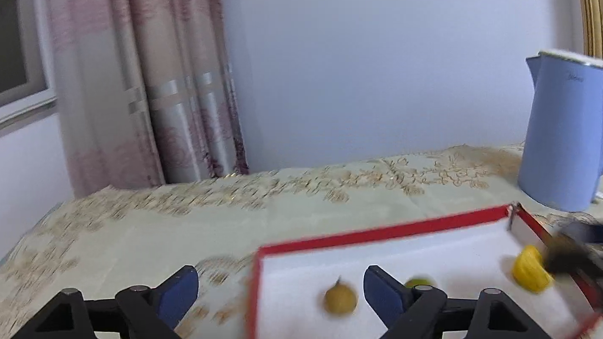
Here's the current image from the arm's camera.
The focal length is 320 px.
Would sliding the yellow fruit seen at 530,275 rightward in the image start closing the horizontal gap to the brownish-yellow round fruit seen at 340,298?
no

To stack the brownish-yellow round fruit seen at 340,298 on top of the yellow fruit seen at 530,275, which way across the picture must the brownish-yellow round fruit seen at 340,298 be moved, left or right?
right

